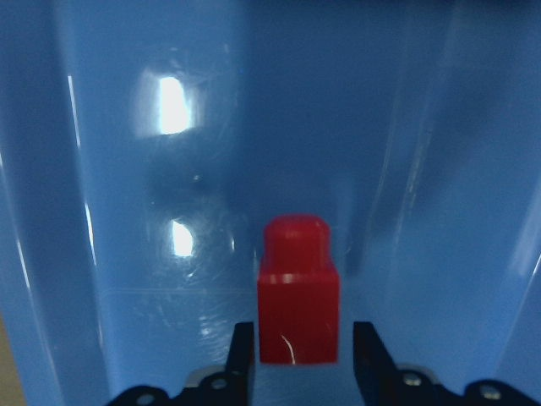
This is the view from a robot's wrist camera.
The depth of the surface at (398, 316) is 20.3 centimetres.
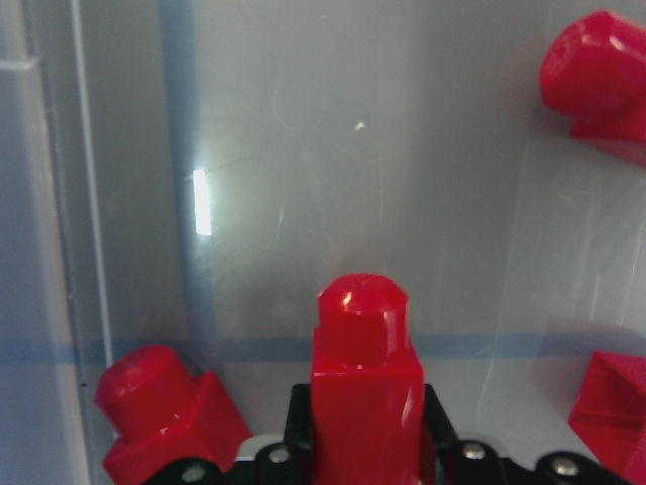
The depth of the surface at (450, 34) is 14.2 centimetres.
